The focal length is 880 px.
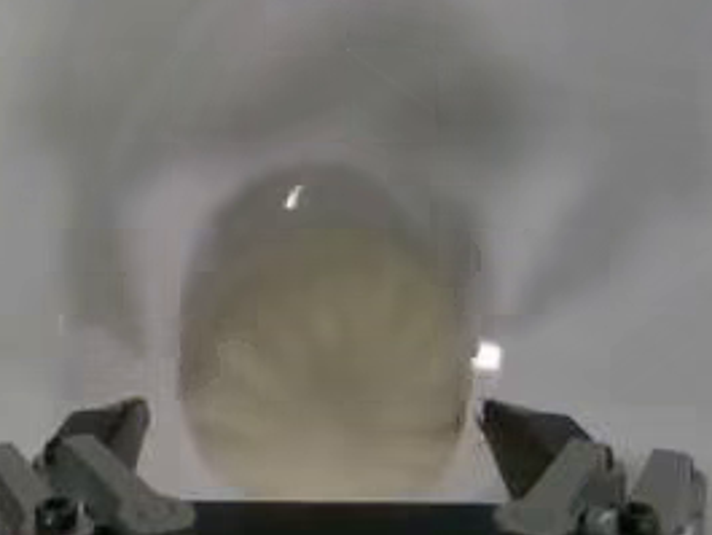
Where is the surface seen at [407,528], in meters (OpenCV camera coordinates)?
(0.009, 0.048, 0.167)

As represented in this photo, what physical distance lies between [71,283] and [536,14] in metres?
0.15

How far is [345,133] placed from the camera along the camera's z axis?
9.79 inches

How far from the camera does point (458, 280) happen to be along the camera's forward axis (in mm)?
260

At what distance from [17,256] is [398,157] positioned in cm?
11.7

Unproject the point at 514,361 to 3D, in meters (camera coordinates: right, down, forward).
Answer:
(0.045, 0.027, 0.265)

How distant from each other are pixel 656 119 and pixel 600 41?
1.09 inches

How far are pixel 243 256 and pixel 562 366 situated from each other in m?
0.10

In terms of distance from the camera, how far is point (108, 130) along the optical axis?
25.2 centimetres

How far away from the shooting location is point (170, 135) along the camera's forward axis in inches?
9.24

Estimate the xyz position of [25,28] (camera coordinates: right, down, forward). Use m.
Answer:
(-0.097, -0.070, 0.247)

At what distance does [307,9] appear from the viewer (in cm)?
23.2

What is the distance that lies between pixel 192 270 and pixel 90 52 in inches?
2.78

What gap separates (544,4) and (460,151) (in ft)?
0.15

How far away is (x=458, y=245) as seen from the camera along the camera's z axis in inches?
10.17

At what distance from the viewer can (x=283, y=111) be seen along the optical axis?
243 mm

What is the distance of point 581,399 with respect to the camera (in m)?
0.27

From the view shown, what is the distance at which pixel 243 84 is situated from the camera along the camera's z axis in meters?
0.24

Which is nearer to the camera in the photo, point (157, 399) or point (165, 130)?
point (165, 130)
